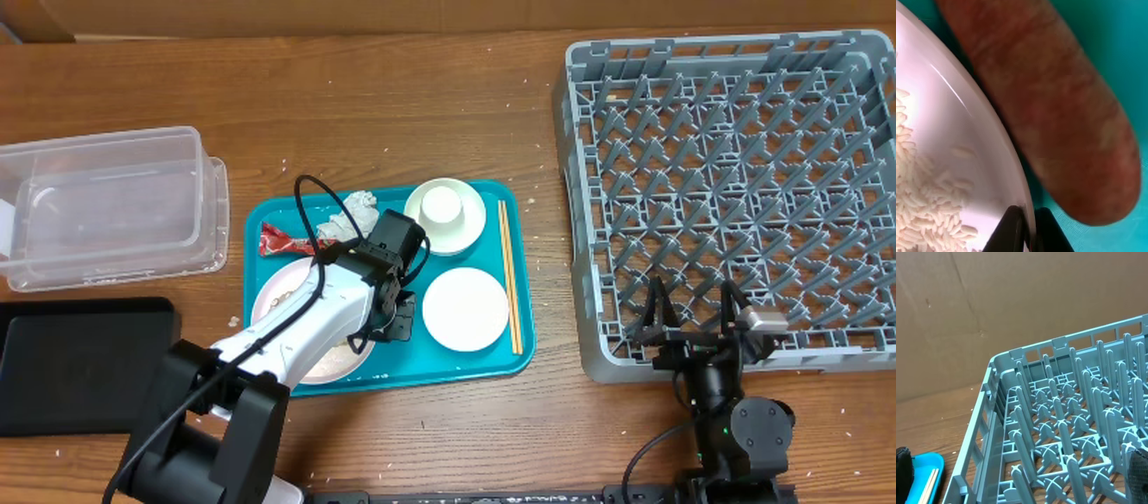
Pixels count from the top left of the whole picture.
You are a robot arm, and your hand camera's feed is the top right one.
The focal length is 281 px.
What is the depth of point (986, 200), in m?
0.10
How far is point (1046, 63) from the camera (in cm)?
6.1
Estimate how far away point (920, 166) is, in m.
0.10
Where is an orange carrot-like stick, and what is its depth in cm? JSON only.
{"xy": [1037, 94], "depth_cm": 6.2}
